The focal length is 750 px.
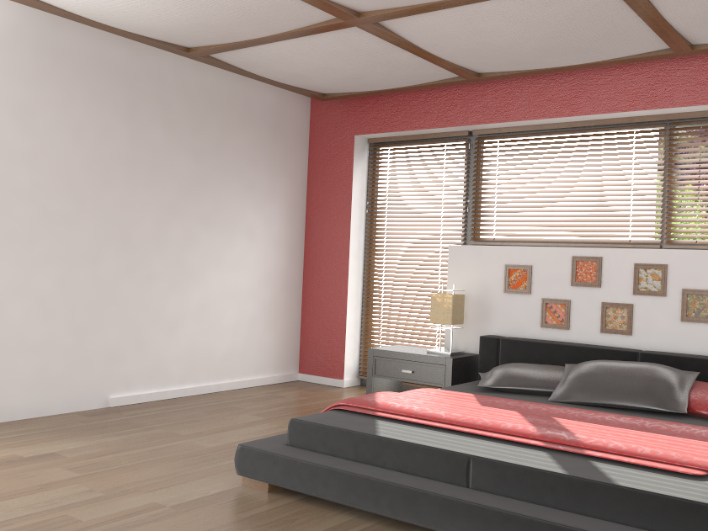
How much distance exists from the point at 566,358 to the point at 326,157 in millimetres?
2738

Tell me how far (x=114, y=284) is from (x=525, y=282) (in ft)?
9.14

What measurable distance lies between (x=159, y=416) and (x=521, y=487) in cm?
279

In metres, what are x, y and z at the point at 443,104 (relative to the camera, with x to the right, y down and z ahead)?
(0.68, -1.23, 5.71)

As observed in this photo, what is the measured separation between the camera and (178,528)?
2795mm

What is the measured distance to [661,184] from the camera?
4883 millimetres

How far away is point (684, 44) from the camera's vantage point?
167 inches

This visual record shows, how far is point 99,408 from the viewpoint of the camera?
16.2ft

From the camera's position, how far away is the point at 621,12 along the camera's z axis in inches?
149

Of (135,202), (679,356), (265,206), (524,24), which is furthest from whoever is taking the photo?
(265,206)

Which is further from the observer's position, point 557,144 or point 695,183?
point 557,144

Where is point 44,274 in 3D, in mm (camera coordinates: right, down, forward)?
(-1896, 57, 4601)

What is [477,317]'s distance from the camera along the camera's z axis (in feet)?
17.6

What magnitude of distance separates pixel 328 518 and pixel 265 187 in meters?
3.61

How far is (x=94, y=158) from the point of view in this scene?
4849 millimetres

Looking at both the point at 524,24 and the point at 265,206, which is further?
the point at 265,206

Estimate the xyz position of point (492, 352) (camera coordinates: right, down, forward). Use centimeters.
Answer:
(95, 59, 508)

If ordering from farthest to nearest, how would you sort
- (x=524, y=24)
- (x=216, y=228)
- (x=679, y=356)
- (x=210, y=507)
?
(x=216, y=228)
(x=679, y=356)
(x=524, y=24)
(x=210, y=507)

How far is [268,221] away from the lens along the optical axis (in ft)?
20.2

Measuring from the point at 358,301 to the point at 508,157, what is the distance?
1747 millimetres

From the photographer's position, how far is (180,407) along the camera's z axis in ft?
16.6

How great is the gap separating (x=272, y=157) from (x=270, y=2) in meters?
2.34

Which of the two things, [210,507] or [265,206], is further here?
[265,206]
